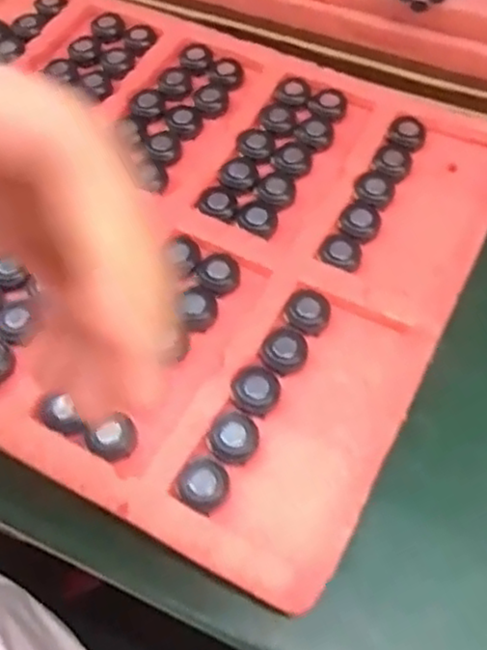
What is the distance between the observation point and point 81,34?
0.620 metres

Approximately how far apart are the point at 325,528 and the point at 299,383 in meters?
0.088

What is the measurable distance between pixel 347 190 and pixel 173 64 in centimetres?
19.4

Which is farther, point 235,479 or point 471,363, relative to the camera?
point 471,363

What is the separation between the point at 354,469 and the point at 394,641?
0.314 feet

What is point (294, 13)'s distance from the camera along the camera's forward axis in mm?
551

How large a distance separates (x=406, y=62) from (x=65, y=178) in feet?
1.538

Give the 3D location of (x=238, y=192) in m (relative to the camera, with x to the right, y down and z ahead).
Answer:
(-0.003, -0.098, 0.512)

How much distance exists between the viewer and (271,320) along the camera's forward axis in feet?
1.496

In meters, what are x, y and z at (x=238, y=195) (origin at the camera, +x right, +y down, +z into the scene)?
(-0.003, -0.096, 0.510)

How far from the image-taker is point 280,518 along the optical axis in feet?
1.292

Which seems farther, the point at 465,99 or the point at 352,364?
the point at 465,99

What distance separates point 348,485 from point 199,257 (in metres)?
0.187

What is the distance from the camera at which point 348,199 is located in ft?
1.643

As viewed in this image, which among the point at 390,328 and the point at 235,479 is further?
the point at 390,328

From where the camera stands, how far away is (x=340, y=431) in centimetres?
42.1

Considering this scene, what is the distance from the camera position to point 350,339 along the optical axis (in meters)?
0.449

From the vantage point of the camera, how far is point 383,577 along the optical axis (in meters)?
0.406

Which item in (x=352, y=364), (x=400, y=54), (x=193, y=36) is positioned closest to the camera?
(x=352, y=364)

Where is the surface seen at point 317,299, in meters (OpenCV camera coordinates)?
(0.050, -0.018, 0.461)

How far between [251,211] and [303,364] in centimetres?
12.5

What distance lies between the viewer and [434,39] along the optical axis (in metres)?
0.512

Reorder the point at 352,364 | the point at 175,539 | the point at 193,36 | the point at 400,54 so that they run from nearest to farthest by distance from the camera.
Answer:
the point at 175,539 → the point at 352,364 → the point at 400,54 → the point at 193,36
